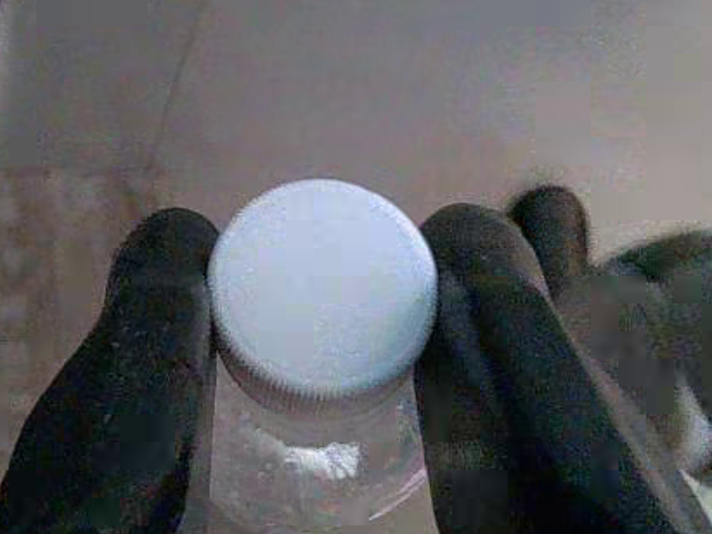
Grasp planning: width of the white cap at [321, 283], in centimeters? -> About 2.7 cm, judging by the image.
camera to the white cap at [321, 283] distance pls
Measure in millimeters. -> Approximately 85 mm.
